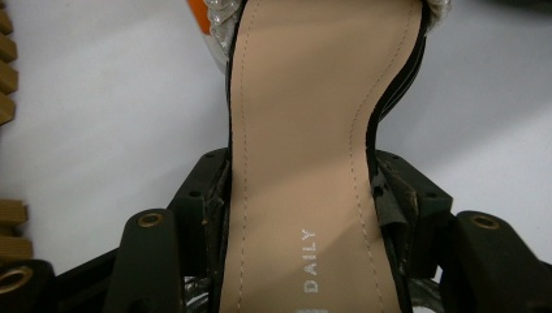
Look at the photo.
Roughly how far is pixel x=435, y=14 from the sandal at x=306, y=162 in the actual scene? Answer in mm. Answer: About 78mm
Report the depth difference of pixel x=423, y=91 with respect to pixel x=332, y=141. Answer in mm. Answer: About 51mm
Determine whether pixel x=202, y=37 is positioned farther from the camera than the sandal at x=306, y=162. True or false? Answer: True
Measure pixel x=444, y=221 to pixel x=270, y=223, straight line. Answer in mm. Answer: About 45mm
